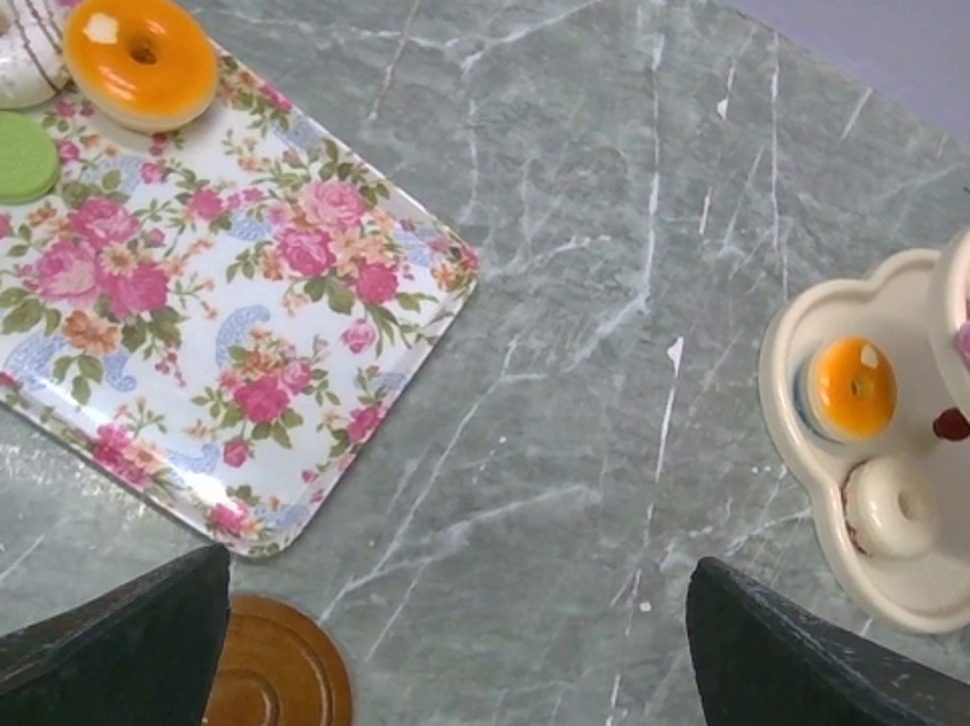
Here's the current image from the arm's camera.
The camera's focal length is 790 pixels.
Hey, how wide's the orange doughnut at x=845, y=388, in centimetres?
6.8
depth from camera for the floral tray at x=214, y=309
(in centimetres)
40.1
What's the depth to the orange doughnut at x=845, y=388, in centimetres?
49.9
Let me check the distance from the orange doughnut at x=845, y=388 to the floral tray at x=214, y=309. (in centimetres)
38.1
